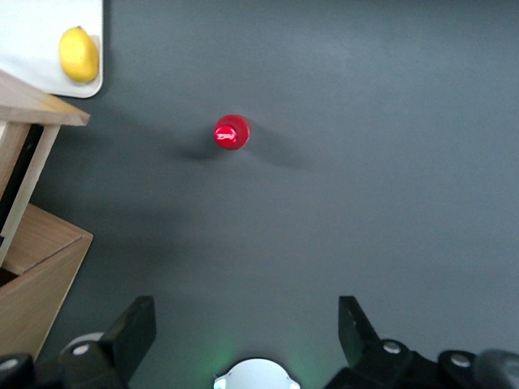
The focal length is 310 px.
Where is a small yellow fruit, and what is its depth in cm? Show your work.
Location: (78, 49)
Edges: (79, 27), (79, 81)
Size in pixels = 81 - 27 = 54 px
Real size ~ 8.3 cm
Distance = focal length * real size / size in pixels = 310 * 8.3 / 54 = 47.6 cm
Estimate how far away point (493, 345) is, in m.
0.691
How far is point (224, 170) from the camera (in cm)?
58.3
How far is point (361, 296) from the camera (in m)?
0.653
